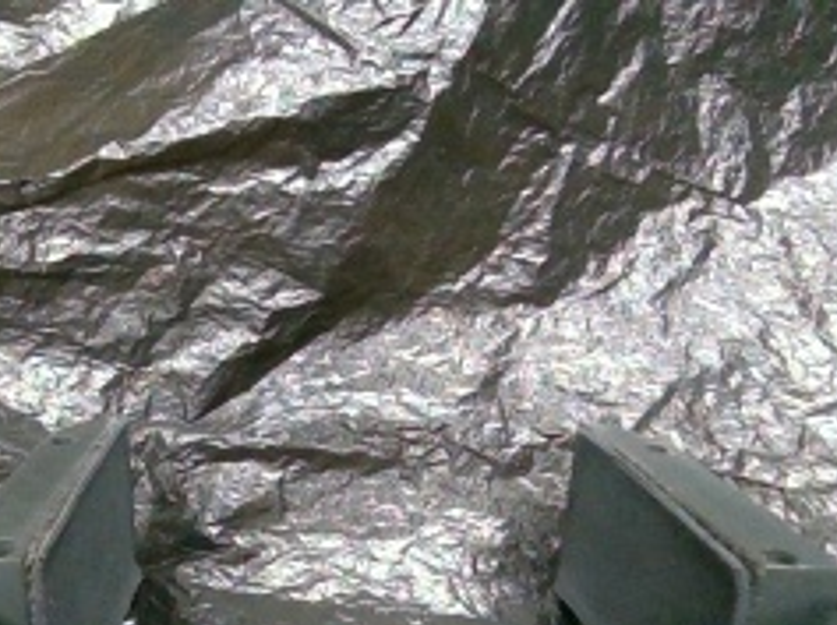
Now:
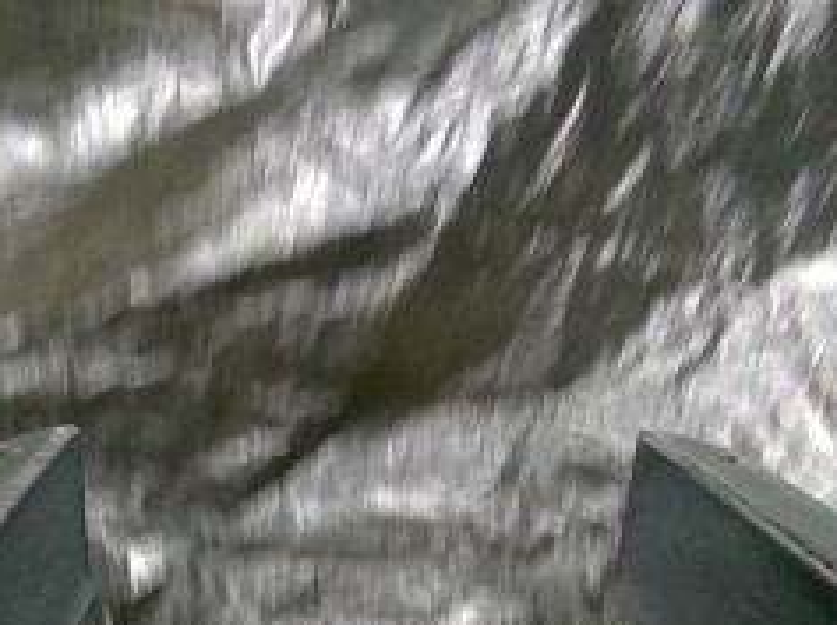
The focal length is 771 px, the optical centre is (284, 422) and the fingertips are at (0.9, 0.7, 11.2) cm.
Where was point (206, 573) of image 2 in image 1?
[166, 471]
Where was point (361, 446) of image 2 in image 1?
[337, 341]
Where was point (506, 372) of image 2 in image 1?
[491, 271]
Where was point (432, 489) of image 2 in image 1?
[409, 390]
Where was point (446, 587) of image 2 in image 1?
[418, 498]
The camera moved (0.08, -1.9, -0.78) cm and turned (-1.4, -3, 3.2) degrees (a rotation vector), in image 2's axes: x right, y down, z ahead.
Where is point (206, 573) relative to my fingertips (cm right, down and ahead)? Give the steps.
Match in image 1: (166, 471)
Lens distortion: small
Corrected for the turn = (166, 471) rotated by (1.4, 3, -3.2) degrees = (209, 457)
Shift in y = 457 - 573 = -116 px
Pixels from centre = 457 - 422 = 35 px
Depth = (focal length * move down - pixels from centre * move ahead) / shift = (771 * (-1.9) - 35 * (-0.78)) / (-116) = (-1464.9 - (-27.3)) / (-116) = -1437.6 / (-116) = 12.4 cm
Right of the camera = (x - centre x) * depth / focal length = (206 - 284) * 12.4 / 771 = -1.3 cm
Down from the camera = (y - centre y) * depth / focal length = (573 - 422) * 12.4 / 771 = 2.4 cm
From the fingertips = (right, down, depth) - fingertips = (-1.3, 2.4, 12.4) - (0.9, 0.7, 11.2) = (-2.2, 1.7, 1.2) cm
Between the fingers? no
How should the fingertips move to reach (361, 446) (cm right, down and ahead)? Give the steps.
Match in image 1: (337, 341)
Lens distortion: small
Corrected for the turn = (337, 341) rotated by (1.4, 3, -3.2) degrees = (373, 317)
Shift in y = 317 - 446 = -129 px
Pixels from centre = 317 - 422 = -105 px
Depth = (focal length * move down - pixels from centre * move ahead) / shift = (771 * (-1.9) - (-105) * (-0.78)) / (-129) = (-1464.9 - 81.9) / (-129) = -1546.8 / (-129) = 12.0 cm
Right of the camera = (x - centre x) * depth / focal length = (361 - 284) * 12.0 / 771 = 1.2 cm
Down from the camera = (y - centre y) * depth / focal length = (446 - 422) * 12.0 / 771 = 0.4 cm
From the fingertips = (right, down, depth) - fingertips = (1.2, 0.4, 12.0) - (0.9, 0.7, 11.2) = (0.3, -0.3, 0.8) cm
Between the fingers? maybe
